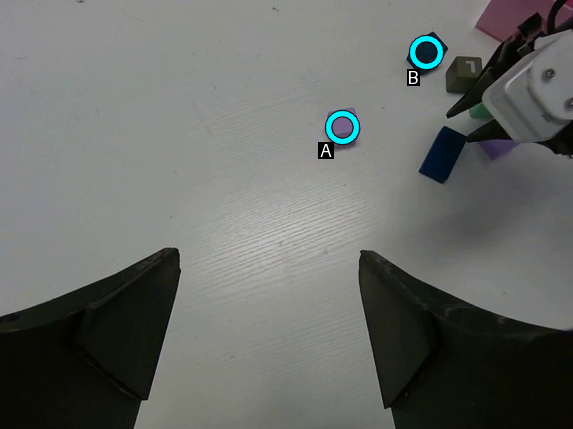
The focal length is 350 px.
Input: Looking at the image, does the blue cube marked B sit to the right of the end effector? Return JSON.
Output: {"value": true}
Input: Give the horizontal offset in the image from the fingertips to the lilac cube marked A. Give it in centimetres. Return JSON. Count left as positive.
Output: {"left_cm": -7.1}
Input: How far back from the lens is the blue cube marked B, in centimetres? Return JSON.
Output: {"value_cm": 40.4}
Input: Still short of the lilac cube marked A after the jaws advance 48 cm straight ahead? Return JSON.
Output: {"value": false}
